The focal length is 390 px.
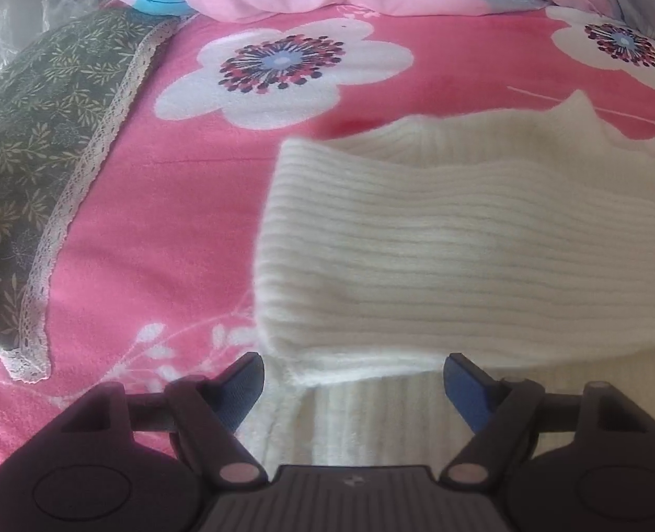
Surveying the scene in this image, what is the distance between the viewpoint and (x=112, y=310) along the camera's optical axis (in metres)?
0.247

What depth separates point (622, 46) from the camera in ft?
1.186

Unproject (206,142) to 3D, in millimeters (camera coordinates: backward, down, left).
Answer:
(-329, -112, 111)

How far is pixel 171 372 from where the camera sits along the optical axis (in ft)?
0.726

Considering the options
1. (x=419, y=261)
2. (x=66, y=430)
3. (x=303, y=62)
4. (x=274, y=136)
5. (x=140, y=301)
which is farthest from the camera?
(x=303, y=62)

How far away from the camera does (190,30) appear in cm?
45.6

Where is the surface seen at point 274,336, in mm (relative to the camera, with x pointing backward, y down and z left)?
(-194, 35, 27)

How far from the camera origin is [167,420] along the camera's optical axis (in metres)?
0.085

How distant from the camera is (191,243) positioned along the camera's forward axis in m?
0.268

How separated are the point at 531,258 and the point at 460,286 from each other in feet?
0.155

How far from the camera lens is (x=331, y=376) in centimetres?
18.6

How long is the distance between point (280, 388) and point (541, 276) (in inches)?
5.85

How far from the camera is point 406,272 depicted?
0.200 meters

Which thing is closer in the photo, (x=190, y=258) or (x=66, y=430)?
(x=66, y=430)

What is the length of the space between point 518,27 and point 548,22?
0.209ft

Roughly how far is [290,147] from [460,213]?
0.125m

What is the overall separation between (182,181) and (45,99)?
9.07 inches

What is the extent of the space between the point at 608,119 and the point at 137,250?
448 millimetres

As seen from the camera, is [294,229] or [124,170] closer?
[294,229]

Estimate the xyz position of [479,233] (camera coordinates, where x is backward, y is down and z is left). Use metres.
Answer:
(-0.205, -0.018, -0.085)

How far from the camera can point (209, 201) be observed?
289 mm

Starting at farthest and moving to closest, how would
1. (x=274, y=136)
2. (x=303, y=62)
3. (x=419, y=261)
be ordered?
(x=303, y=62), (x=274, y=136), (x=419, y=261)

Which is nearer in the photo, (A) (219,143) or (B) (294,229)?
(B) (294,229)
